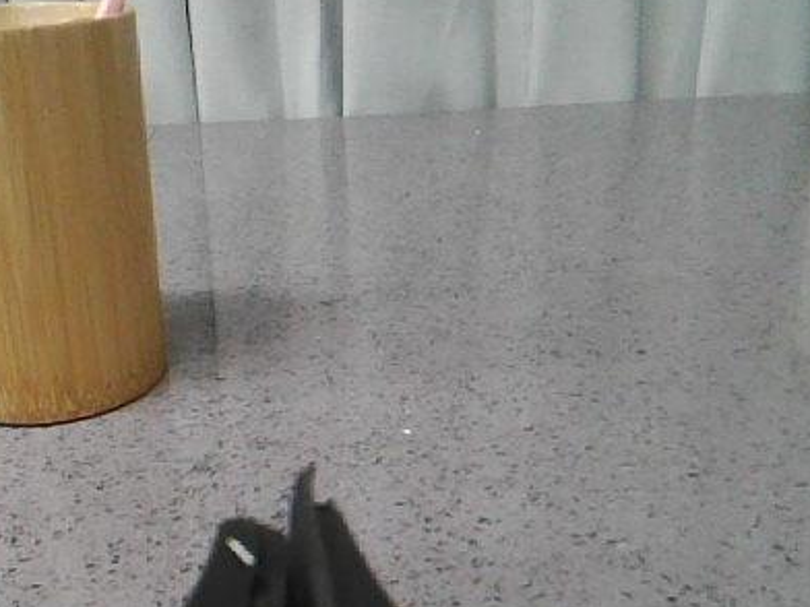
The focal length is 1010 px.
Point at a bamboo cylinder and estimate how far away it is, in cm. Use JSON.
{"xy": [19, 120], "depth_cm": 30.5}
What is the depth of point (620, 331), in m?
0.39
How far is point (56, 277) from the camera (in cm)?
32.6
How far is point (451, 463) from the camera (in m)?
0.31
